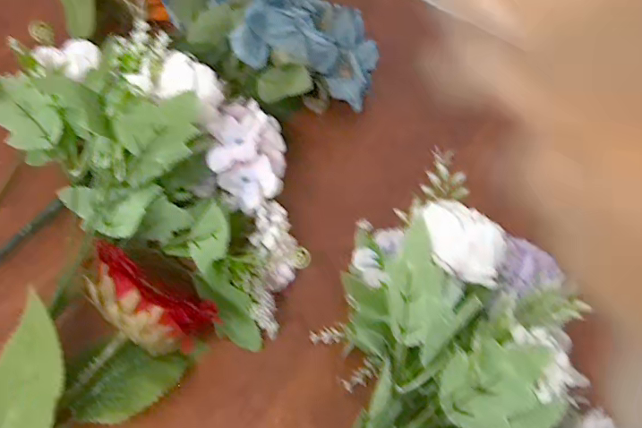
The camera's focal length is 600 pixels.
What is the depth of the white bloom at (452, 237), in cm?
31.1
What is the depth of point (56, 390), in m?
0.330
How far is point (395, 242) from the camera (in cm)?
39.3
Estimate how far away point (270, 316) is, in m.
0.395
